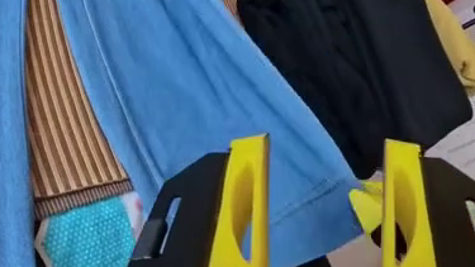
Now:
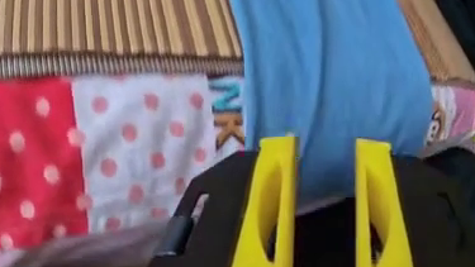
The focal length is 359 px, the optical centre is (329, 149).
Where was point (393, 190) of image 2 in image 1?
moved
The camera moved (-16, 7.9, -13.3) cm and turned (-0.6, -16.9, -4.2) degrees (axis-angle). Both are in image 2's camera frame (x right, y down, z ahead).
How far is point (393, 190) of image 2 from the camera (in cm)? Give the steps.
Match in image 1: it moved, so can't triangulate
Depth by eye ≈ 10.1 cm
